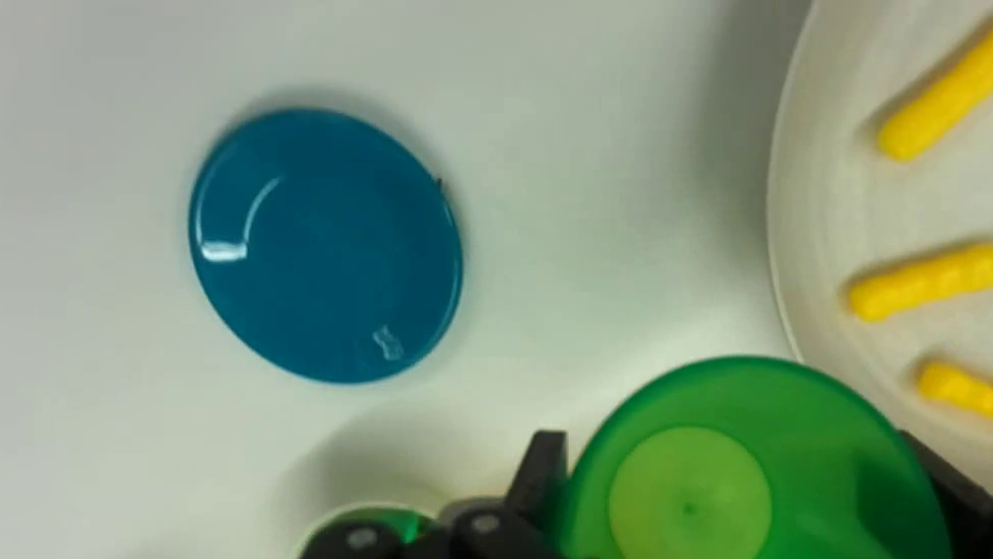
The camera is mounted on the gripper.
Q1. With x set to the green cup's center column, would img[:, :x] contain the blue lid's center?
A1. yes

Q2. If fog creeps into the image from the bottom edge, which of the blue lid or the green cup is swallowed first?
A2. the green cup

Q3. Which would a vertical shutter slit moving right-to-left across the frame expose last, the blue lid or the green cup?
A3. the blue lid

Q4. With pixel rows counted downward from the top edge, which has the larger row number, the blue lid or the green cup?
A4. the green cup

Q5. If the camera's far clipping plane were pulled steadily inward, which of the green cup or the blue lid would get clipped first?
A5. the blue lid

